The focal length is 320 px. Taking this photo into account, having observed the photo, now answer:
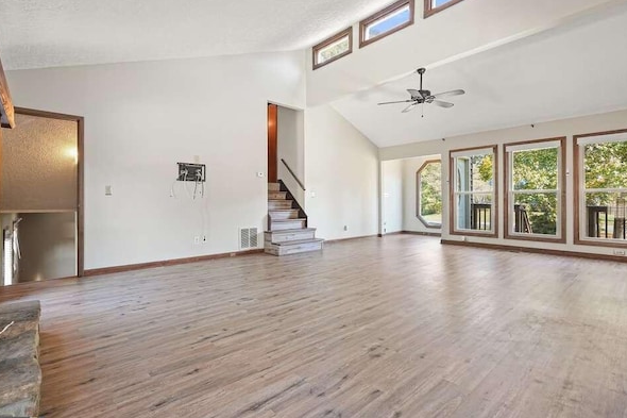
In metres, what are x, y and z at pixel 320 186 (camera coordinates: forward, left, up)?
(7.95, -0.18, 0.54)

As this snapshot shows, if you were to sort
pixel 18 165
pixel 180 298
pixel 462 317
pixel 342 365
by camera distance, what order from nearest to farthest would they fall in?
pixel 342 365 < pixel 462 317 < pixel 180 298 < pixel 18 165

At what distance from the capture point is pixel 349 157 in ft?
28.4

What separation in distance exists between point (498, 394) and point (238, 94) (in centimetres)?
602

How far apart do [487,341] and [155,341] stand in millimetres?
2482

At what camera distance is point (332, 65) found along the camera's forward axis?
671 centimetres

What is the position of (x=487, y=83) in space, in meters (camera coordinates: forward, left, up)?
(5.87, -3.17, 2.28)

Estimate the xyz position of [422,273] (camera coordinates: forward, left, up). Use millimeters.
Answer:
(4649, -1579, -939)

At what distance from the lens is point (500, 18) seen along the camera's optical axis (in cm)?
421

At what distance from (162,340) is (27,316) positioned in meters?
0.87

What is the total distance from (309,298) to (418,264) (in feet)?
8.44

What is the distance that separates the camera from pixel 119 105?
489 centimetres

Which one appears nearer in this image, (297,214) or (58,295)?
(58,295)

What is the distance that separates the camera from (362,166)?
903 centimetres

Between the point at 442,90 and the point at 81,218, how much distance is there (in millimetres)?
6477

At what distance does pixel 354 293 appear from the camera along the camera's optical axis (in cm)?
370

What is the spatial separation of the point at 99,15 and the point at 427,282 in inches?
181

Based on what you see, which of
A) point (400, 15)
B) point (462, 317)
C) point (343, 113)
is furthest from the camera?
point (343, 113)

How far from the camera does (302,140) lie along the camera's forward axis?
7.61m

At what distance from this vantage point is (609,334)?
249cm

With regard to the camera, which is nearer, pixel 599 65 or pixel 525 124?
pixel 599 65

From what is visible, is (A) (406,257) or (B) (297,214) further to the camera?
(B) (297,214)

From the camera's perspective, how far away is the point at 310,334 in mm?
2553
